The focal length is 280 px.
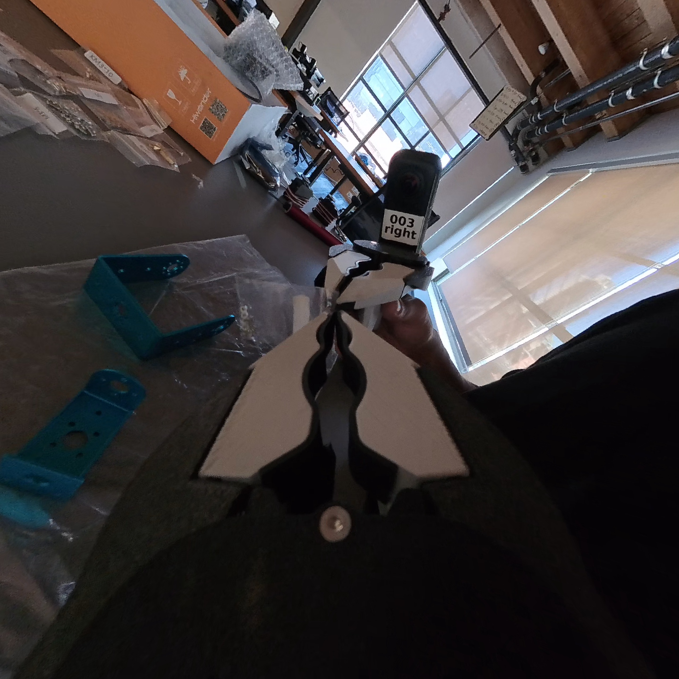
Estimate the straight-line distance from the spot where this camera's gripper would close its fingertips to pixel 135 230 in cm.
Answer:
17.6

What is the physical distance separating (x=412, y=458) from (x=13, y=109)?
1.053 feet

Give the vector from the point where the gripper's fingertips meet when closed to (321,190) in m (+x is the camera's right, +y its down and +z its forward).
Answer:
(-0.270, -2.199, 4.068)

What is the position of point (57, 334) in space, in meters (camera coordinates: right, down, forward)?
(-0.137, -0.003, 0.139)

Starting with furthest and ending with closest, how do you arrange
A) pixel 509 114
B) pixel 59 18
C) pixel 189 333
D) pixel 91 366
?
1. pixel 509 114
2. pixel 59 18
3. pixel 189 333
4. pixel 91 366

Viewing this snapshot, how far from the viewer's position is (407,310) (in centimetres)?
26.4

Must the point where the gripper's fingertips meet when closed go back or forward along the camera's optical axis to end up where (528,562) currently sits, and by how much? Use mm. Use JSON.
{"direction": "back", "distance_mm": 103}

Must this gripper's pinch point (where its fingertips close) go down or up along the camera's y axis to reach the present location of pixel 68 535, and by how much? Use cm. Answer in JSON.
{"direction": "down", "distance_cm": 8.7}

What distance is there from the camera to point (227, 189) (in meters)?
0.362

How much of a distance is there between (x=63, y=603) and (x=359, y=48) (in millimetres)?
6463

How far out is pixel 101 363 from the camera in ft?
0.478

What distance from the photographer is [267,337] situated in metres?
0.253

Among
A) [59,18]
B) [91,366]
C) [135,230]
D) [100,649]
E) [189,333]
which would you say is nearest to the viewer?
[100,649]

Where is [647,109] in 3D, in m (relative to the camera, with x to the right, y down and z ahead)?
(3.422, -2.550, 3.163)

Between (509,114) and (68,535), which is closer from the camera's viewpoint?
(68,535)

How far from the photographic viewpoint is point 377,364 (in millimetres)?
97

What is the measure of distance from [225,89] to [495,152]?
616.6 centimetres

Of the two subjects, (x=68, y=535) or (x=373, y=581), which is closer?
(x=373, y=581)

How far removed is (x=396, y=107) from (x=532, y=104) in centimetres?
209.5

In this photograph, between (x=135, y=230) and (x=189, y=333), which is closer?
(x=189, y=333)

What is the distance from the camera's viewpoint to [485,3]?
12.124 ft

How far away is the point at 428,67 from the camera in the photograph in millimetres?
4652

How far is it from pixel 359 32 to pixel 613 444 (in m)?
6.419

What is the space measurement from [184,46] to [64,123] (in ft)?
0.553

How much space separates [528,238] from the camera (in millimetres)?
3549

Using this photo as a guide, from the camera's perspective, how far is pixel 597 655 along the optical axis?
0.127 ft

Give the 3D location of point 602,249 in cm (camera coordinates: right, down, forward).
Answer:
(229.3, -78.8, 248.5)
